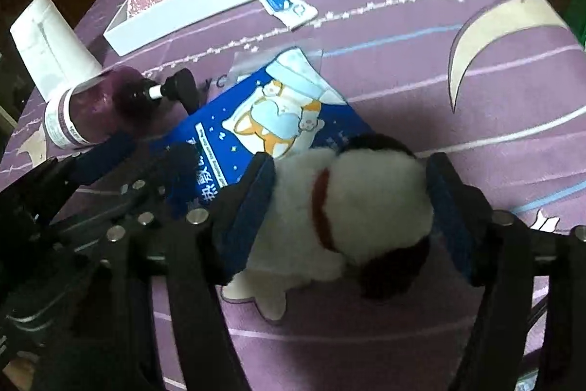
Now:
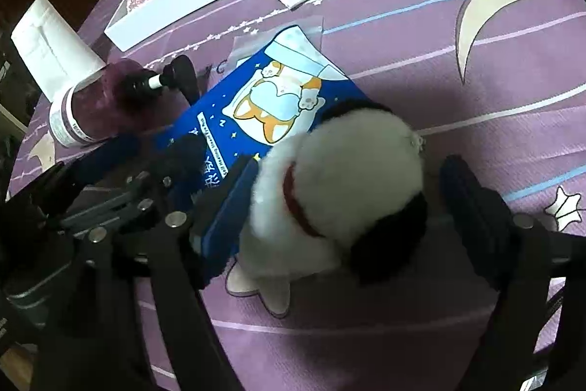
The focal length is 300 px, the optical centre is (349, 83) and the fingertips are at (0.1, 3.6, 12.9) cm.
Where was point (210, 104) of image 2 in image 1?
[209, 117]
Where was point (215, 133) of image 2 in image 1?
[214, 145]
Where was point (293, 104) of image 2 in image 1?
[293, 124]
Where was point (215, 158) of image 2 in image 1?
[213, 169]
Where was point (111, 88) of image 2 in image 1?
[111, 94]
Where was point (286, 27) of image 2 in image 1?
[288, 48]
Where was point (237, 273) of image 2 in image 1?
[234, 281]
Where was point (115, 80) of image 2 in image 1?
[115, 87]
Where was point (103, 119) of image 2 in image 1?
[101, 123]
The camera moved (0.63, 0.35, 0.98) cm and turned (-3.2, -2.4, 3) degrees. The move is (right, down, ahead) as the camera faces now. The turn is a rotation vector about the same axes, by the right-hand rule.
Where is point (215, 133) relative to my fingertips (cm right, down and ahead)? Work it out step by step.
Same point in image 1: (214, 145)
Lens distortion: large, but it mostly cancels out here
Corrected for the turn = (214, 145) rotated by (3.2, 2.4, -3) degrees = (233, 133)
Parallax in x = 233 − 215 = 18 px
Pixels from centre = 233 − 349 = -116 px
Depth = (focal length × move right − pixels from centre × move ahead) / parallax = (300 × 0.63 − (-116) × 0.98) / 18 = (189 − (-113.68)) / 18 = 302.68 / 18 = 16.8 cm
Right of the camera ≈ -8.1 cm
Down from the camera ≈ 3.1 cm
From the fingertips = (right, down, depth) − fingertips = (-8.1, 3.1, 16.8) − (0.1, 3.6, 12.9) = (-8.2, -0.5, 3.9) cm
If I closed now, would that point be between the fingertips? no
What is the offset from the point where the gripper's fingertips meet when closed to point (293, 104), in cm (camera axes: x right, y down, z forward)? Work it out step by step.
Same point in image 1: (293, 124)
Lens distortion: small
Corrected for the turn = (293, 124) rotated by (3.2, 2.4, -3) degrees = (308, 109)
Parallax in x = 308 − 293 = 15 px
Pixels from centre = 308 − 349 = -41 px
Depth = (focal length × move right − pixels from centre × move ahead) / parallax = (300 × 0.63 − (-41) × 0.98) / 15 = (189 − (-40.18)) / 15 = 229.18 / 15 = 15.3 cm
Right of the camera = (x − centre x) × depth / focal length = (293 − 349) × 15.3 / 300 = -2.9 cm
Down from the camera = (y − centre y) × depth / focal length = (104 − 83) × 15.3 / 300 = 1.1 cm
From the fingertips = (right, down, depth) − fingertips = (-2.9, 1.1, 15.3) − (0.1, 3.6, 12.9) = (-3.0, -2.5, 2.4) cm
If I closed now, would that point be between the fingertips? no
